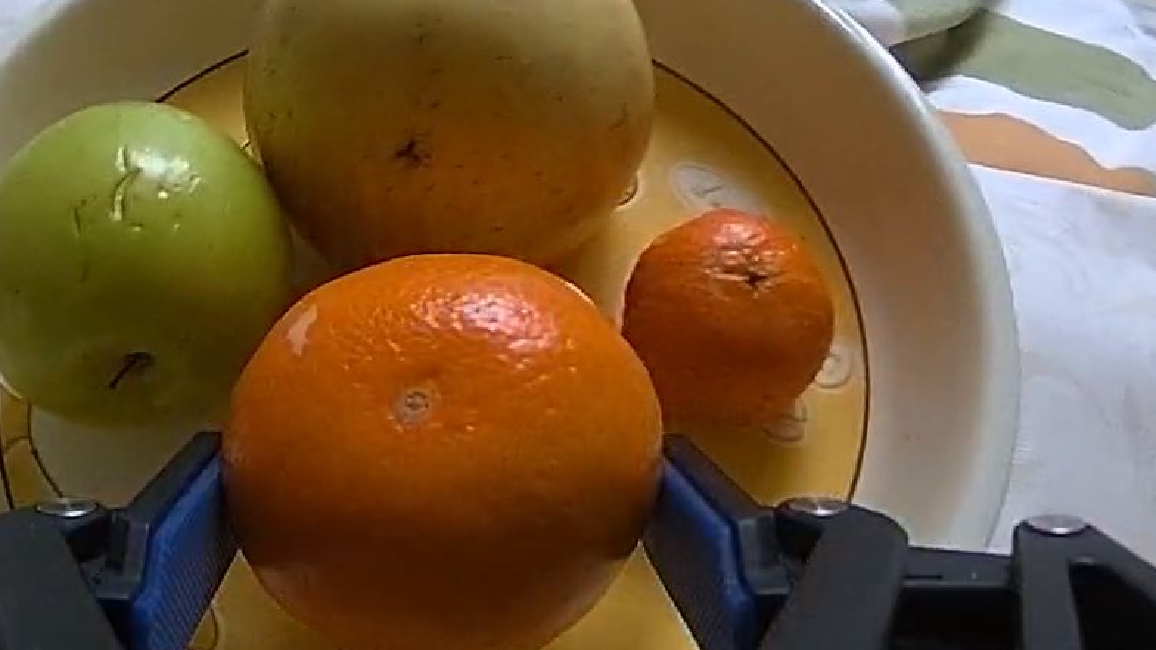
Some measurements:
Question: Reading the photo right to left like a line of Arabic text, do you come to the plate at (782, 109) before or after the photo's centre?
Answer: before

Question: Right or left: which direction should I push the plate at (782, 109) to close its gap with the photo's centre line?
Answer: left

